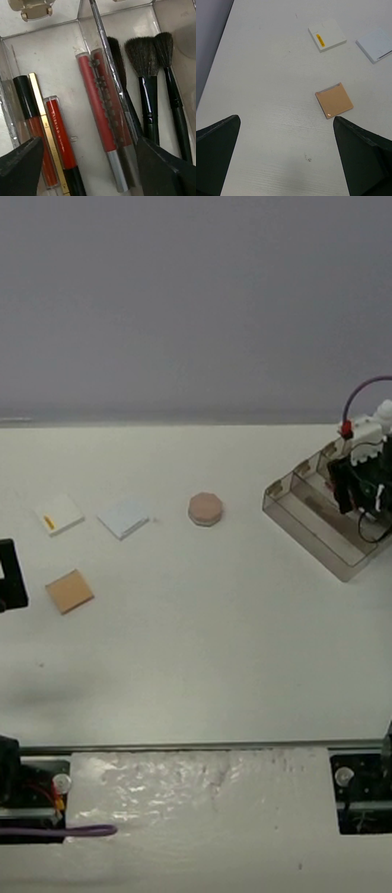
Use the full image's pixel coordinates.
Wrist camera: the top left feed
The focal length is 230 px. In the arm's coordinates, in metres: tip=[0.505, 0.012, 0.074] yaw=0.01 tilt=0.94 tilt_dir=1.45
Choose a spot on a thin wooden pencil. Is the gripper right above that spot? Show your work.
Thin wooden pencil: pixel (62, 174)
Where the gripper would land: (77, 137)
Error right in the image ≈ -0.013 m
Error up in the image ≈ -0.033 m
Image right, in the arm's axes = (cos(yaw), sin(yaw)) = (cos(0.01), sin(0.01)) = (1.000, 0.010)
Image up, in the arm's axes = (-sin(yaw), cos(yaw)) = (-0.010, 1.000)
Move = error right × image right + error up × image up = -0.013 × (1.000, 0.010) + (-0.033) × (-0.010, 1.000) = (-0.013, -0.033) m
Goal = tip + move = (0.505, 0.012) + (-0.013, -0.033) = (0.492, -0.021) m
Length of the move = √((-0.013)² + (-0.033)²) = 0.035 m
Lined up (within 0.02 m)? 0.035 ≥ 0.02, so no
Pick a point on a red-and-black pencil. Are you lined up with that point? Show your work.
Red-and-black pencil: pixel (66, 152)
Where the gripper would land: (77, 137)
Error right in the image ≈ -0.010 m
Error up in the image ≈ -0.013 m
Image right, in the arm's axes = (cos(yaw), sin(yaw)) = (cos(0.01), sin(0.01)) = (1.000, 0.010)
Image up, in the arm's axes = (-sin(yaw), cos(yaw)) = (-0.010, 1.000)
Move = error right × image right + error up × image up = -0.010 × (1.000, 0.010) + (-0.013) × (-0.010, 1.000) = (-0.010, -0.013) m
Goal = tip + move = (0.505, 0.012) + (-0.010, -0.013) = (0.495, -0.001) m
Length of the move = √((-0.010)² + (-0.013)²) = 0.016 m
Lined up (within 0.02 m)? 0.016 < 0.02, so yes
